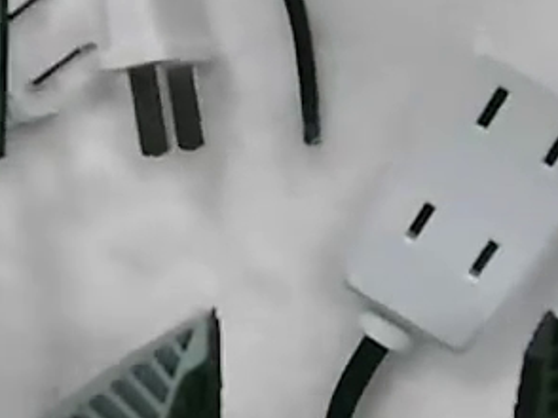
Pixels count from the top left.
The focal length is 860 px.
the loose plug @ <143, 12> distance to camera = 140 millimetres
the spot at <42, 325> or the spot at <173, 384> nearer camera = The spot at <173, 384>
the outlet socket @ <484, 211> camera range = 140 millimetres
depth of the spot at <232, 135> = 155 millimetres
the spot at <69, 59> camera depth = 155 millimetres
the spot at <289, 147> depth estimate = 154 millimetres
